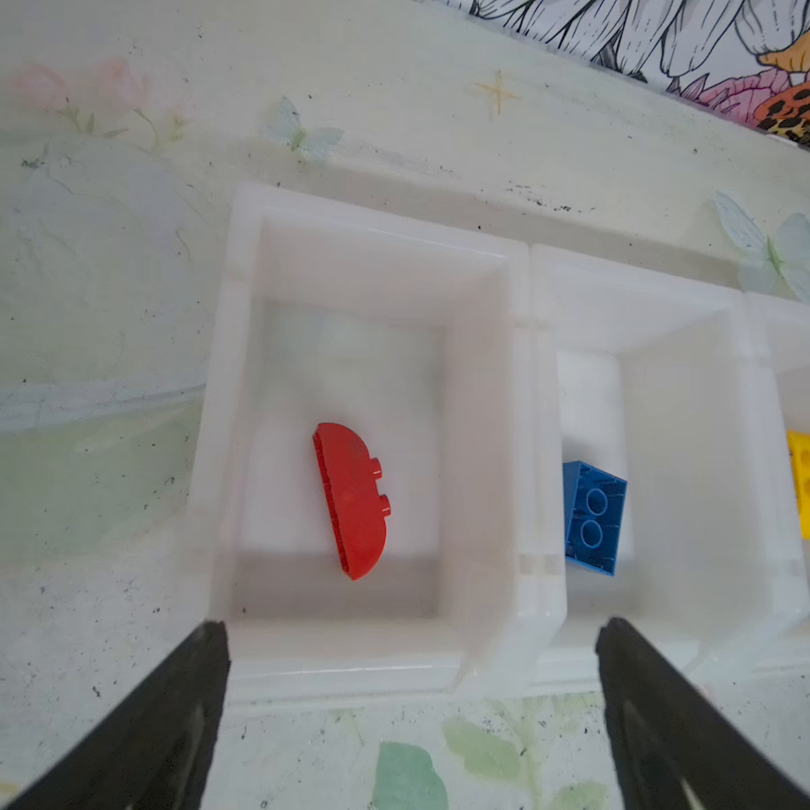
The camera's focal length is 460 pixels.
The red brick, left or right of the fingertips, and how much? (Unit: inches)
It comes to 1.0 inches left.
